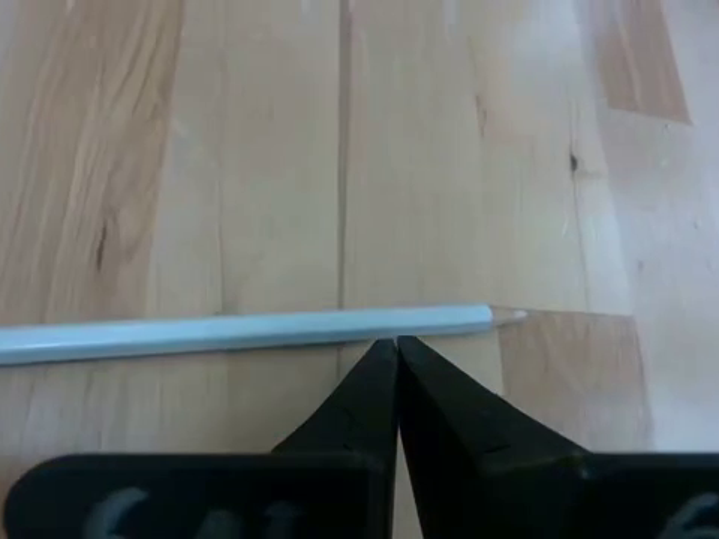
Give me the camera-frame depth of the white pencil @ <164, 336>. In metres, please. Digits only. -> 0.103
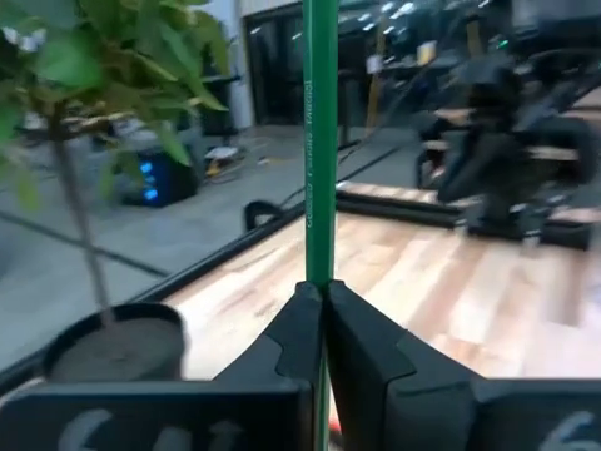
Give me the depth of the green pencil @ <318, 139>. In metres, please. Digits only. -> 0.095
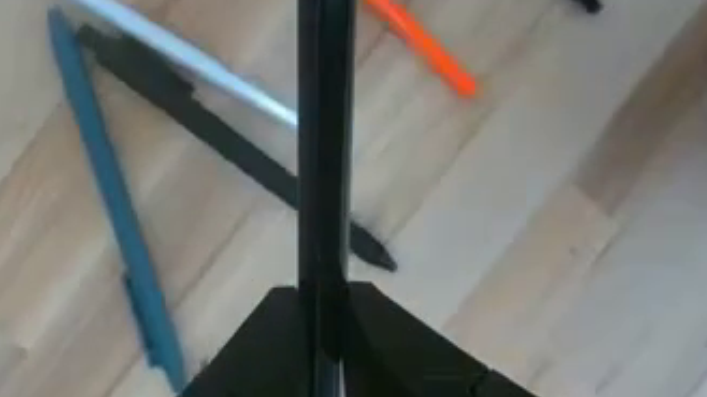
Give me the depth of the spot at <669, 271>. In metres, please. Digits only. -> 0.331
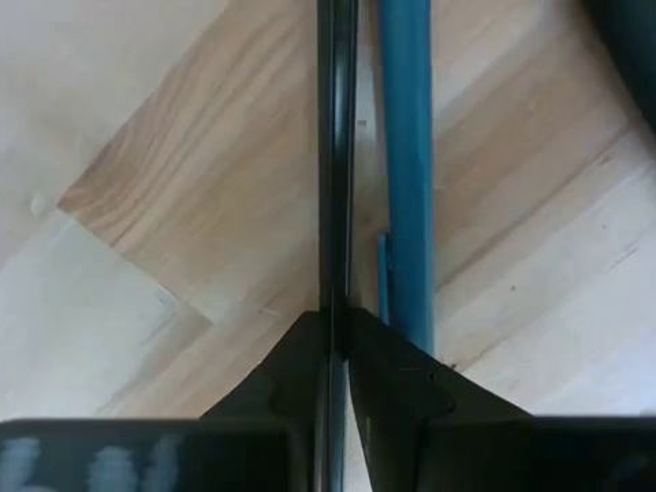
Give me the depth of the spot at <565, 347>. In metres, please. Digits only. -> 0.129
